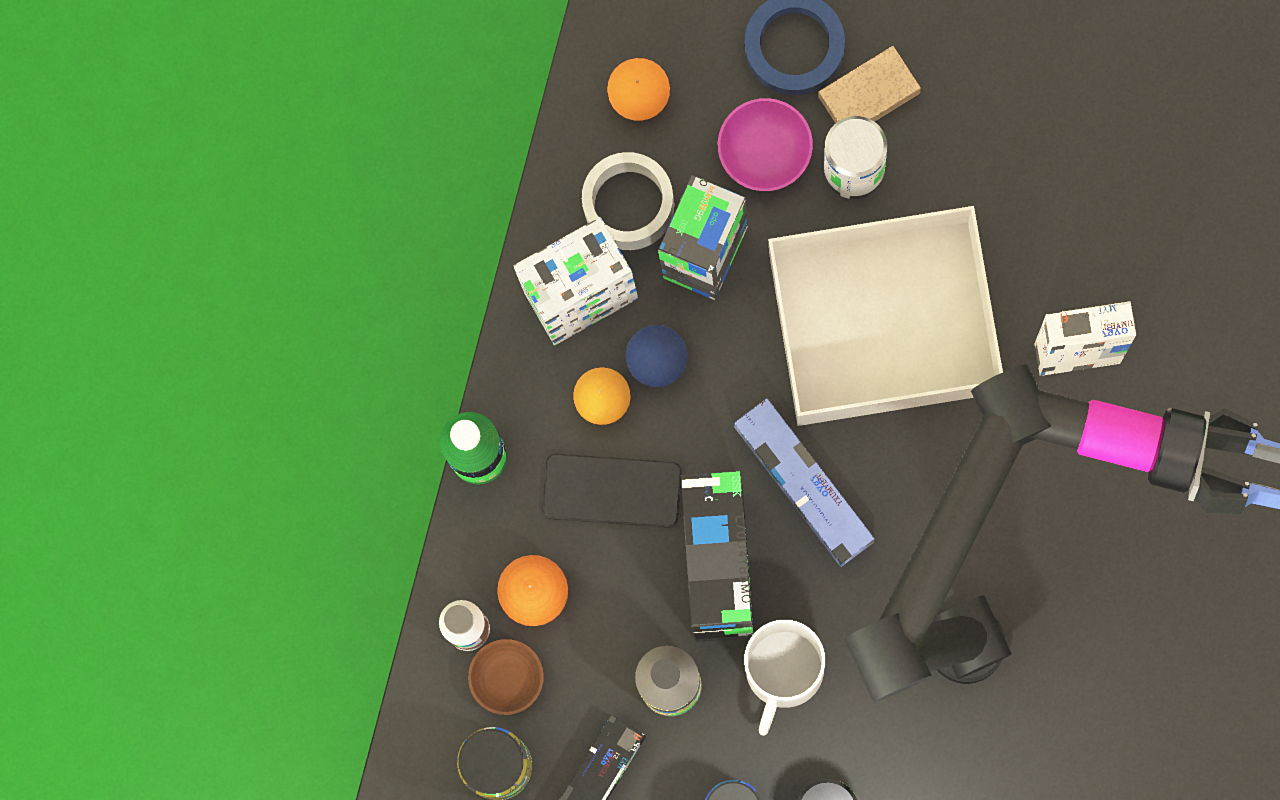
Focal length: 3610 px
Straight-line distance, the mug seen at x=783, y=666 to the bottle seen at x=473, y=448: 0.41 meters.
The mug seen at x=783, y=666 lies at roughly 3.86 meters from the camera.
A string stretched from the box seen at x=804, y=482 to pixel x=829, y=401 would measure 0.10 meters.
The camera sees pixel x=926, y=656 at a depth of 3.52 meters.
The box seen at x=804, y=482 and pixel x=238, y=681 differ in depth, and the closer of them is the box seen at x=804, y=482.
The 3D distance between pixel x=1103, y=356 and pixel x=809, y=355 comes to 0.32 meters.
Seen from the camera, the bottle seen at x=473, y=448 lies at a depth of 3.76 meters.
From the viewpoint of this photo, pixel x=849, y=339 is 3.91 meters away.
